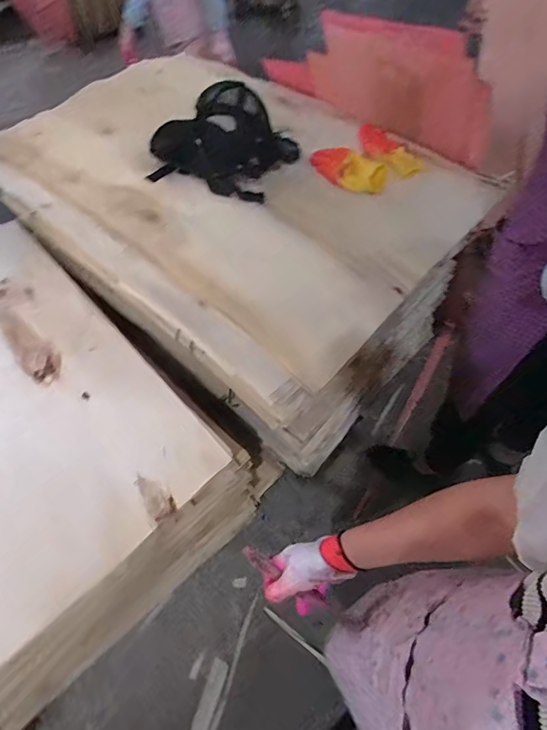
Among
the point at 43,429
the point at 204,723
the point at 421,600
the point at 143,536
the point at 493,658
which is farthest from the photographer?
the point at 204,723

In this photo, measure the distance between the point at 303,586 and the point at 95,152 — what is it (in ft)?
3.740

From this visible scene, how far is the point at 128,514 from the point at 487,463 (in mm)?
1207

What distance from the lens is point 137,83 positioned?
4.140 ft

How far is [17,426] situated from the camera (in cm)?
96.9

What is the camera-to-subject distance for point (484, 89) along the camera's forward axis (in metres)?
0.984

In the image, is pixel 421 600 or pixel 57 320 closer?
pixel 421 600

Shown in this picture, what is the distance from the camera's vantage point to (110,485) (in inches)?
34.88

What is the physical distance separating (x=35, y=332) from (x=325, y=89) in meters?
1.105

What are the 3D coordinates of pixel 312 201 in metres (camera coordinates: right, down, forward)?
(0.095, -0.401, 1.012)

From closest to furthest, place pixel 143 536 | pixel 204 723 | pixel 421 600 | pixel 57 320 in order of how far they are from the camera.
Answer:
pixel 421 600, pixel 143 536, pixel 57 320, pixel 204 723

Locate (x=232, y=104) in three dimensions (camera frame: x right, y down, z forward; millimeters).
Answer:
(-89, -565, 900)

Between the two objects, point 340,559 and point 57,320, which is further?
point 57,320

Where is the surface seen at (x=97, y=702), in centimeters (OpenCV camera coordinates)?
(-51.9, 99.2, 122.0)

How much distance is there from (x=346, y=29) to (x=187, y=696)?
6.239 ft

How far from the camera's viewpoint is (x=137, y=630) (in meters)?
1.318

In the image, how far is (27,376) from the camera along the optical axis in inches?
40.47

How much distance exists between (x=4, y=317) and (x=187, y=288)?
596mm

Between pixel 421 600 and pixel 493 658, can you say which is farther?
pixel 421 600

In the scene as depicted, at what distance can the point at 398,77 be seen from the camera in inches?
41.77

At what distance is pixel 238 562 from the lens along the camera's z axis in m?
1.481

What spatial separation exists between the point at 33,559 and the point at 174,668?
28.47 inches

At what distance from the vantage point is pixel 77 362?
40.36 inches
